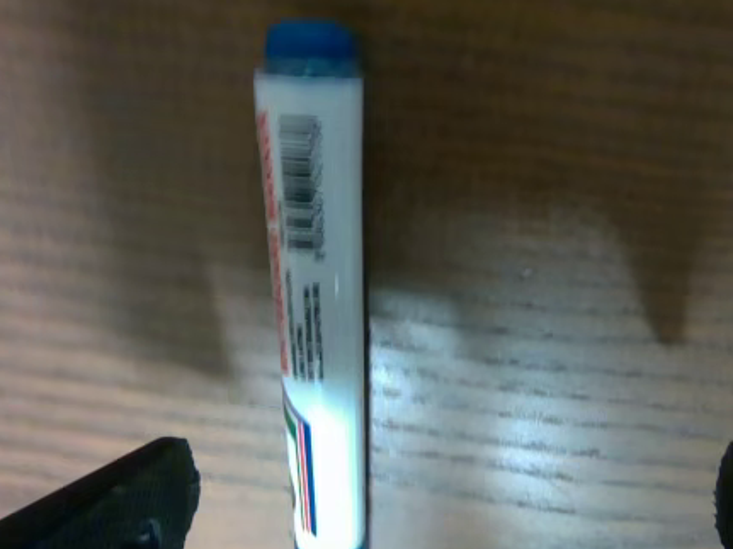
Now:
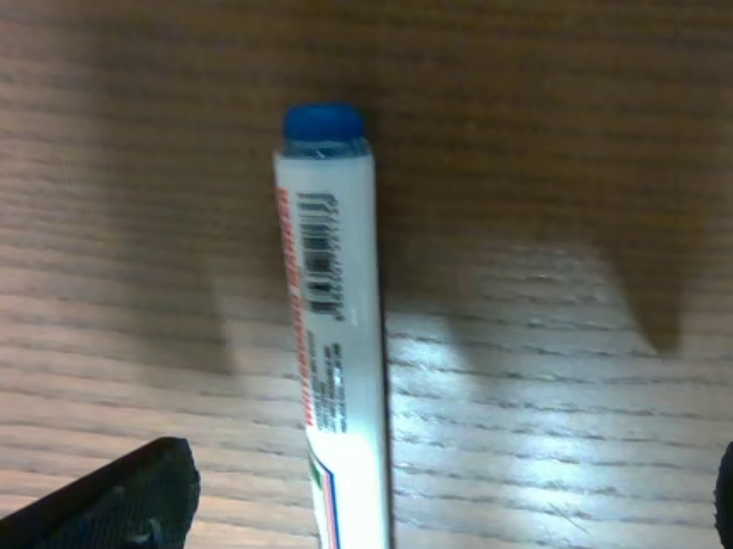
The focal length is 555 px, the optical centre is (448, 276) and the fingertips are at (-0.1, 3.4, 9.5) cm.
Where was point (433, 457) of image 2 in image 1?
[414, 413]
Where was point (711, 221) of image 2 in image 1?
[717, 175]
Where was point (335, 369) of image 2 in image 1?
[314, 312]
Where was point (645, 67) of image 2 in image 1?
[655, 2]
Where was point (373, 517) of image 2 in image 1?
[348, 473]
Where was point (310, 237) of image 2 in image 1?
[291, 164]
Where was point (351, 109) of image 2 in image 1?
[340, 28]
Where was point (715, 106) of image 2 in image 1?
[726, 49]
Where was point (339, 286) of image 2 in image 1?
[321, 218]
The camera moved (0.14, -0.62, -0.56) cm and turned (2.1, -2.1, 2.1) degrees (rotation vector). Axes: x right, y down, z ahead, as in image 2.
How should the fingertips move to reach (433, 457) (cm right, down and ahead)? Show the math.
In image 1: (414, 413)
Lens distortion: small
With the camera's turn undone = (414, 413) rotated by (-2.1, 2.1, -2.1) degrees = (440, 435)
Disparity in y = 435 - 457 = -22 px
Pixels from centre = 435 - 276 = 159 px
Depth = (focal length · move down - pixels from centre · move ahead) / disparity = (555 · (-0.62) - 159 · (-0.56)) / (-22) = (-344.1 - (-89.04)) / (-22) = -255.06 / (-22) = 11.6 cm
Right of the camera = (x - centre x) · depth / focal length = (433 - 448) · 11.6 / 555 = -0.3 cm
Down from the camera = (y - centre y) · depth / focal length = (457 - 276) · 11.6 / 555 = 3.8 cm
From the fingertips = (right, down, depth) - fingertips = (-0.3, 3.8, 11.6) - (-0.1, 3.4, 9.5) = (-0.2, 0.4, 2.1) cm
Between the fingers? no
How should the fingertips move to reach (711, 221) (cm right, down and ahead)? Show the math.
In image 1: (717, 175)
Lens distortion: small
With the camera's turn undone = (717, 175) rotated by (-2.1, 2.1, -2.1) degrees = (737, 184)
Disparity in y = 184 - 221 = -37 px
Pixels from centre = 184 - 276 = -92 px
Depth = (focal length · move down - pixels from centre · move ahead) / disparity = (555 · (-0.62) - (-92) · (-0.56)) / (-37) = (-344.1 - 51.52) / (-37) = -395.62 / (-37) = 10.7 cm
Right of the camera = (x - centre x) · depth / focal length = (711 - 448) · 10.7 / 555 = 5.1 cm
Down from the camera = (y - centre y) · depth / focal length = (221 - 276) · 10.7 / 555 = -1.1 cm
From the fingertips = (right, down, depth) - fingertips = (5.1, -1.1, 10.7) - (-0.1, 3.4, 9.5) = (5.2, -4.5, 1.2) cm
Between the fingers? no
